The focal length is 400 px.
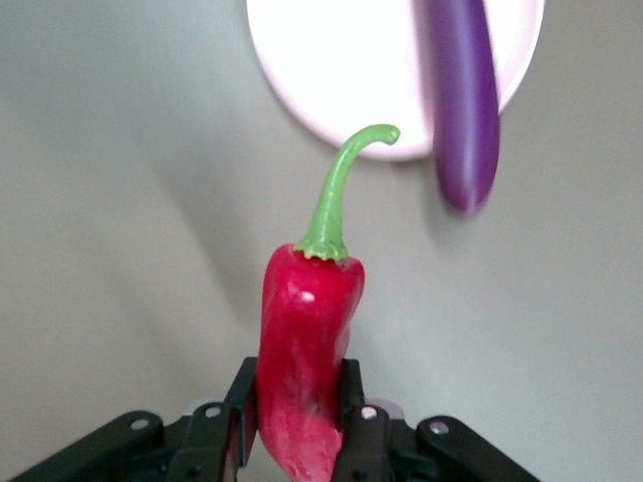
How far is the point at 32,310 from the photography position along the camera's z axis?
0.289 metres

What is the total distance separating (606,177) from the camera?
0.317m

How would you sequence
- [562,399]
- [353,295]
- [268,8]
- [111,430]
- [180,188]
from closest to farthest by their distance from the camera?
[111,430], [353,295], [268,8], [180,188], [562,399]

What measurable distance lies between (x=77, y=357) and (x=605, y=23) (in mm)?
467

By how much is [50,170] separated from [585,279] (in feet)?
1.362

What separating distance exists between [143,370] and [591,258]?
1.200 ft

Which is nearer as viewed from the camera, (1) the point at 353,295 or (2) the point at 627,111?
(1) the point at 353,295

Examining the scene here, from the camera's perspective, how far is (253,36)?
0.838ft

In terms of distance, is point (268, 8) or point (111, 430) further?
point (268, 8)

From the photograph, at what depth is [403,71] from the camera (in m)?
0.281

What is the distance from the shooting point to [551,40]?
300 millimetres

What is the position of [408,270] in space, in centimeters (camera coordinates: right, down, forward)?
(6.7, 2.3, 31.2)

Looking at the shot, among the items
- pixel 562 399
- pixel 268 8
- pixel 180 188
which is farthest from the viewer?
pixel 562 399

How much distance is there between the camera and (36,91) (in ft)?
0.889

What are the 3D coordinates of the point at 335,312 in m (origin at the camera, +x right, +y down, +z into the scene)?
(0.005, 0.023, 0.129)

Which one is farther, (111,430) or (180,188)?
(180,188)

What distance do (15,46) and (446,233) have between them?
32.5 centimetres

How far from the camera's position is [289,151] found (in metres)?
0.292

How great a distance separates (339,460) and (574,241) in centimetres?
31.1

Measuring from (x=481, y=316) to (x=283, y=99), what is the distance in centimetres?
22.7

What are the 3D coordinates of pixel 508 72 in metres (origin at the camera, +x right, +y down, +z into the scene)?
(0.129, -0.116, 0.276)

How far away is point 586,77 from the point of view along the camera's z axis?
1.003ft

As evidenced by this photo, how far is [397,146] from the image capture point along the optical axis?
0.283 metres
